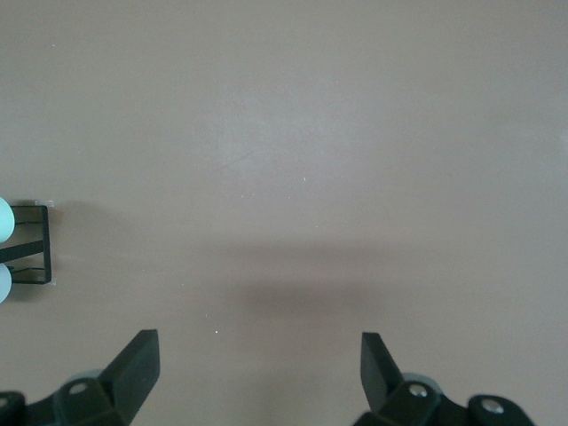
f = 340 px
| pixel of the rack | (31,244) |
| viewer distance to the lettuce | Not in this picture |
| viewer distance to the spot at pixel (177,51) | 21.2 inches |
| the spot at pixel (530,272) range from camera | 22.4 inches |
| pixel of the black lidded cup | No black lidded cup in this image |
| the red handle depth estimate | Not in this picture |
